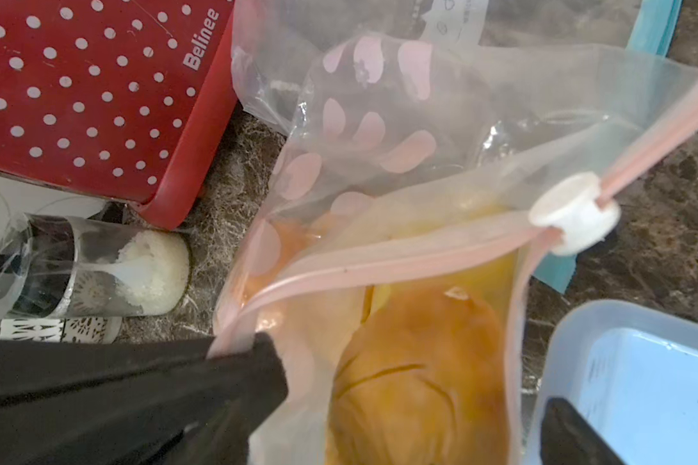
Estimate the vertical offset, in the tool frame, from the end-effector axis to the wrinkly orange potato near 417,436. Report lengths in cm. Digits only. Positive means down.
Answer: +0.4
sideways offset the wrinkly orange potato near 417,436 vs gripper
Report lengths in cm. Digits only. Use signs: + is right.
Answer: +0.5
